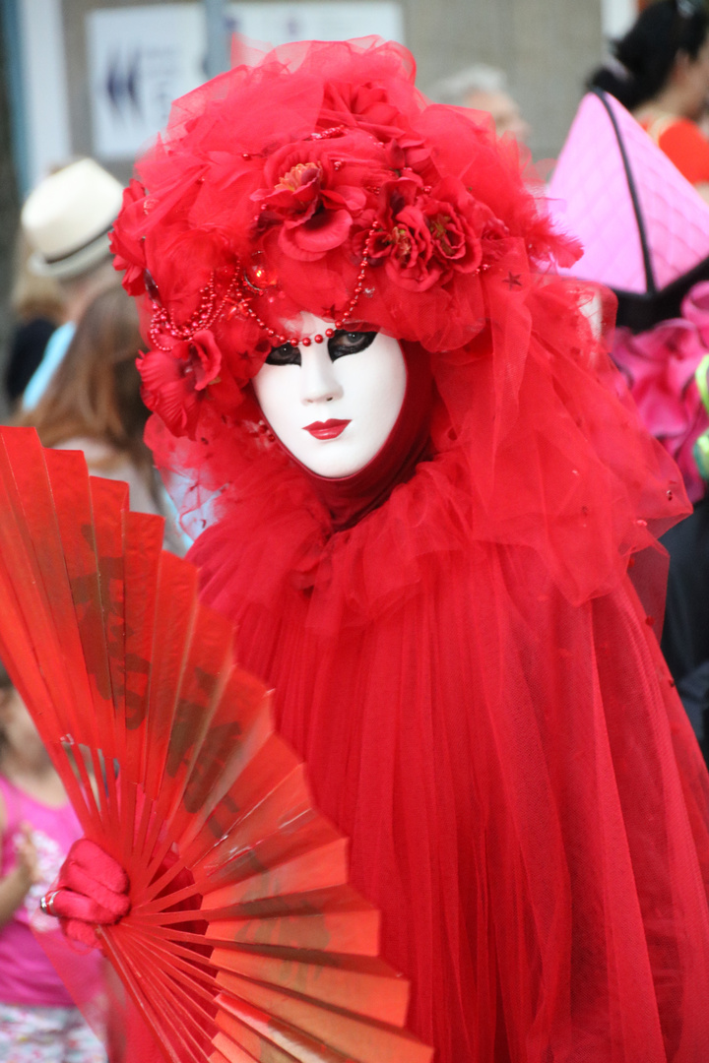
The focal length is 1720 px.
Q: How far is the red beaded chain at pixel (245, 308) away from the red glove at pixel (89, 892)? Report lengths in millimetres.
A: I get 580 mm.
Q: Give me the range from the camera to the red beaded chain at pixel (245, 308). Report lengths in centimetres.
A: About 169.9 cm.
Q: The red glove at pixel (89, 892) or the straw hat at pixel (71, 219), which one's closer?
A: That's the red glove.
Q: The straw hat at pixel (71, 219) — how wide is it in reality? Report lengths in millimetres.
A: The straw hat at pixel (71, 219): about 233 mm.
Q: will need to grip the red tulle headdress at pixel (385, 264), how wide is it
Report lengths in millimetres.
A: 493 mm
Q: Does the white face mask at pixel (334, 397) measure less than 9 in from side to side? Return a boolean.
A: True
